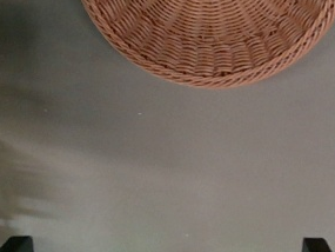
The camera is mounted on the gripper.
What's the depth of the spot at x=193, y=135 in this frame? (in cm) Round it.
62

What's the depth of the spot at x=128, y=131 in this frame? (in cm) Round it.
64

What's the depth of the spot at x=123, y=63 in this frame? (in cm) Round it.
59

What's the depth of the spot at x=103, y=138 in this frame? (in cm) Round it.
65

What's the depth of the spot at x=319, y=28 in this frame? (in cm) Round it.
46

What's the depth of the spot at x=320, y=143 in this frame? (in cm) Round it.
58

